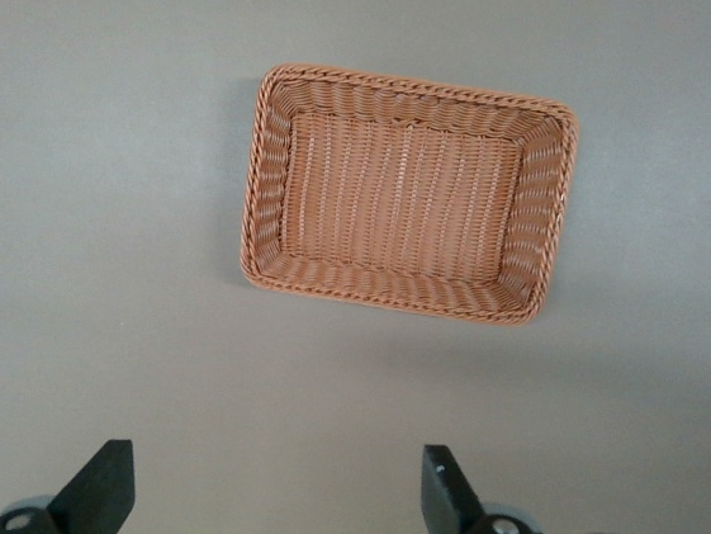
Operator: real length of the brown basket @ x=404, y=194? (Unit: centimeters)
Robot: In real life, the brown basket @ x=404, y=194 is about 34.2 centimeters long.
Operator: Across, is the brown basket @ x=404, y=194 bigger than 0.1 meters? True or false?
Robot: True.
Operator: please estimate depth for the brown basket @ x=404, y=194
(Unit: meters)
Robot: From the lens, the brown basket @ x=404, y=194 is about 0.590 meters away.
